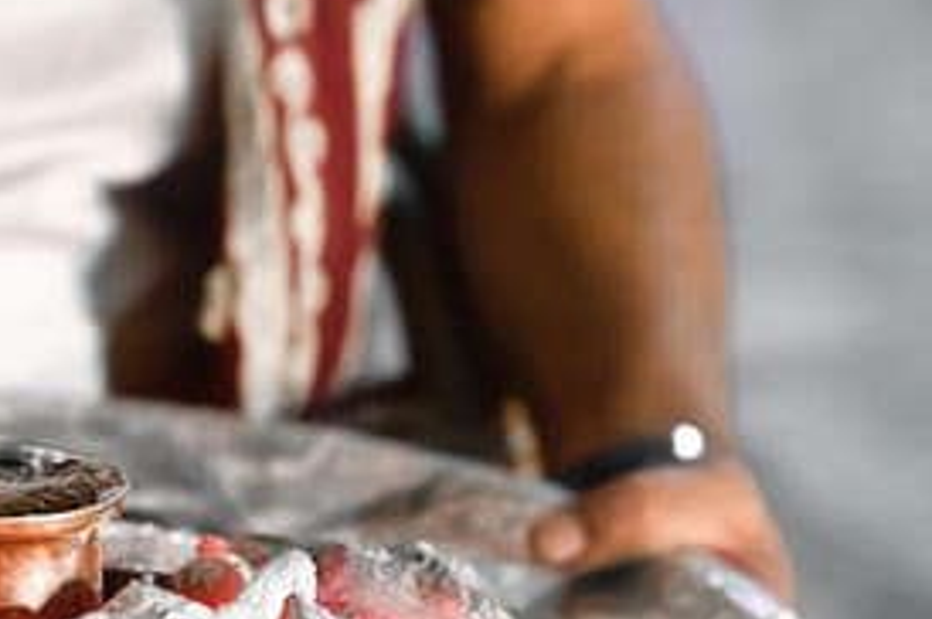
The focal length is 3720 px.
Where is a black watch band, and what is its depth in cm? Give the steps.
Position in the image: (634, 457)
Edges: (556, 481), (705, 437)
Size in pixels = √((705 − 556)² + (481 − 437)²) = 155 px
Real size ≈ 5.6 cm
Depth = focal length × real size ÷ size in pixels = 3720 × 5.6 ÷ 155 = 134.4 cm
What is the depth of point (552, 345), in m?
1.483
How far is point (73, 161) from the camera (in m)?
1.478
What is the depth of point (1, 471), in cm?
108.3
